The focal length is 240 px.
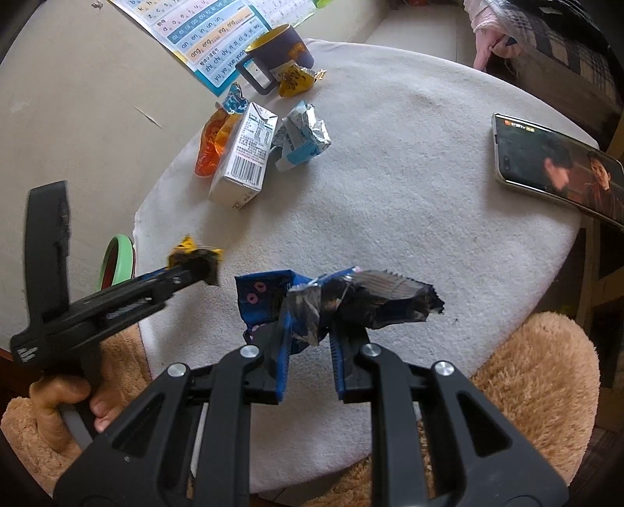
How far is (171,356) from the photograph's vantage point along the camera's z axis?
0.218m

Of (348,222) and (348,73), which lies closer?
(348,222)

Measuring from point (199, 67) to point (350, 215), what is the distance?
727 mm

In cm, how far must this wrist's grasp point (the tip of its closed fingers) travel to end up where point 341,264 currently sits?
5.1

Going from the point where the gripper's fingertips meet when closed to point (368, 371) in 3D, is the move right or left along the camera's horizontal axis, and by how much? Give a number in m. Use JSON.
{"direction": "right", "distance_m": 0.018}

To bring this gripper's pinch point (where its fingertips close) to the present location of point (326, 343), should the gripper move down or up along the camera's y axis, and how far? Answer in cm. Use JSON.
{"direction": "down", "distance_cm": 3.0}

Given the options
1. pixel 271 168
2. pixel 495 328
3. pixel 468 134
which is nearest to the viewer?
pixel 495 328

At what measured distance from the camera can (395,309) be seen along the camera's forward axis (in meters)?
0.088

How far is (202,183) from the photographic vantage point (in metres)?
0.309

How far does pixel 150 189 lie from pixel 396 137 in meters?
0.647

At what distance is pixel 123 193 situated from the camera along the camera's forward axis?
19.33 inches

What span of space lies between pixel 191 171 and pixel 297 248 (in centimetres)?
27.5

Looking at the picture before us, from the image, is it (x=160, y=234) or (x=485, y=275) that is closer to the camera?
(x=485, y=275)

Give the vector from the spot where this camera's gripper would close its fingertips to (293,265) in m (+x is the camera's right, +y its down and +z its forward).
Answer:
(-0.015, -0.021, 0.058)

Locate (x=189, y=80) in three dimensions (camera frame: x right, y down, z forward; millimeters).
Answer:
(-361, -491, 520)

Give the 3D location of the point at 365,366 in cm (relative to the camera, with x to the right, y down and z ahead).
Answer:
(1.9, 4.1, 7.2)

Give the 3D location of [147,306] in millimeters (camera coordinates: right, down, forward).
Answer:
(-91, 34, 109)

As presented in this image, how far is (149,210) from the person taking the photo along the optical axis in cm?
38.7

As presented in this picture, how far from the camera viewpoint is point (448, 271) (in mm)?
132

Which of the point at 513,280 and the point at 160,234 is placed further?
the point at 160,234

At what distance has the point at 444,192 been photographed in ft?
0.489

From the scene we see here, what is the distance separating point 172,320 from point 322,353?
0.189 m

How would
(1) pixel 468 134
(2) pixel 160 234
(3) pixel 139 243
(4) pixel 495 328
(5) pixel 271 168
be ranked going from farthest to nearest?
(3) pixel 139 243 → (2) pixel 160 234 → (5) pixel 271 168 → (1) pixel 468 134 → (4) pixel 495 328

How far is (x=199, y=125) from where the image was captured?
0.611 m

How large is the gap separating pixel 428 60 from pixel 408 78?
0.054 m

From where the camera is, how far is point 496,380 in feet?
0.278

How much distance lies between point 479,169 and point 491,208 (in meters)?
0.034
